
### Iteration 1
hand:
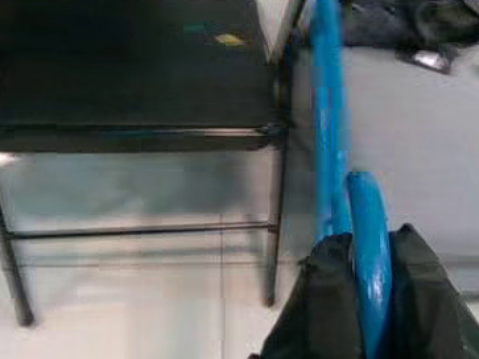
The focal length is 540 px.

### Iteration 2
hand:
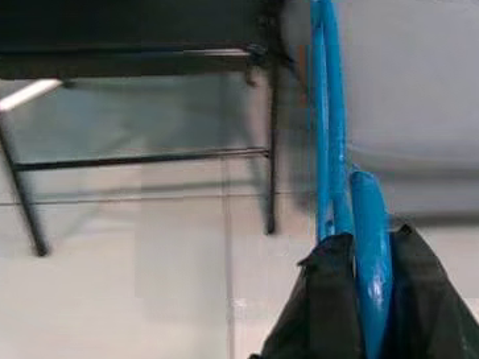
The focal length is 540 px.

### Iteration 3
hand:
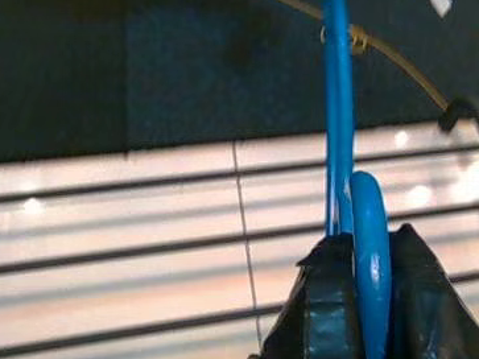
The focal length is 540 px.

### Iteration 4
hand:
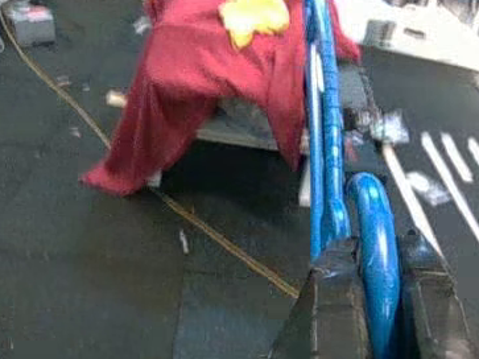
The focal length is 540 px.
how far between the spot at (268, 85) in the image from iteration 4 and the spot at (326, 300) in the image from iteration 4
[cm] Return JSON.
{"value_cm": 114.3}
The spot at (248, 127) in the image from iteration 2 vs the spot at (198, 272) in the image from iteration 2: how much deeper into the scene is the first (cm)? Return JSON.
{"value_cm": 22.1}
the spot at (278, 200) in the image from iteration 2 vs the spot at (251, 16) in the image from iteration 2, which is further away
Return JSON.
{"value": "spot at (278, 200) in the image from iteration 2"}
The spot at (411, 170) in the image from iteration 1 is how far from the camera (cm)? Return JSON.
{"value_cm": 68.6}
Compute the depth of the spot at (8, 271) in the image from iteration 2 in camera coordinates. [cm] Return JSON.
{"value_cm": 93.0}
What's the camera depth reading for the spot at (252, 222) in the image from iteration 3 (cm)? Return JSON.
{"value_cm": 88.1}
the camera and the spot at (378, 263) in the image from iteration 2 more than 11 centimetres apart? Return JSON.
{"value": false}
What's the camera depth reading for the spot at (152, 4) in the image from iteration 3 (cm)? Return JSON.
{"value_cm": 108.7}
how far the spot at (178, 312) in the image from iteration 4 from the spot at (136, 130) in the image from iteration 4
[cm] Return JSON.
{"value_cm": 42.9}
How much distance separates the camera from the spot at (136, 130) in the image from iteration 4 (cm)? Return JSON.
{"value_cm": 126.6}
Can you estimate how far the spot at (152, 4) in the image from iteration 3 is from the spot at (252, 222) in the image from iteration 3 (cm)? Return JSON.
{"value_cm": 50.3}
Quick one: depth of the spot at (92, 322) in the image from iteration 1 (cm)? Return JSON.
{"value_cm": 91.2}
